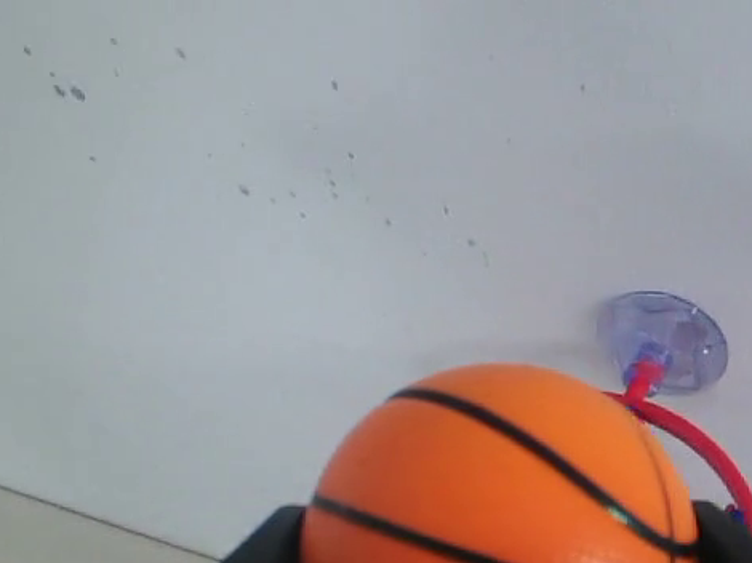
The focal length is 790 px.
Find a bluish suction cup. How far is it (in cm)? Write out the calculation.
Position in the image: (655, 327)
Opposite edges: (606, 346), (724, 337)
Apparent size = sqrt((724 - 606)^2 + (346 - 337)^2) = 118 px
Real size: about 3.5 cm
Distance = focal length * real size / apparent size = 790 * 3.5 / 118 = 23.4 cm
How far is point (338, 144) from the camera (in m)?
0.238
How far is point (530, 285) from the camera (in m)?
0.239
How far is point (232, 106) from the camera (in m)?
0.246
